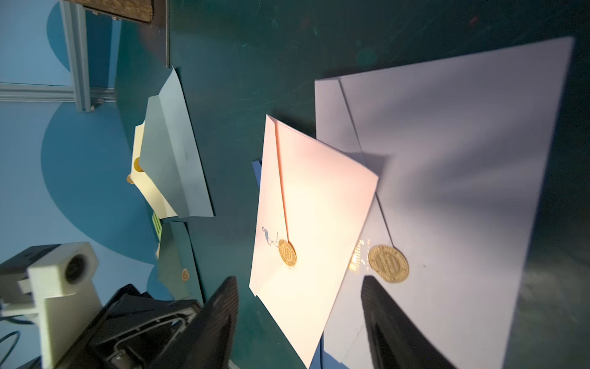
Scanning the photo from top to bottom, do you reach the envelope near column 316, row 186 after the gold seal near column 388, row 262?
no
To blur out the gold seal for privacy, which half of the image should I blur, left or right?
right
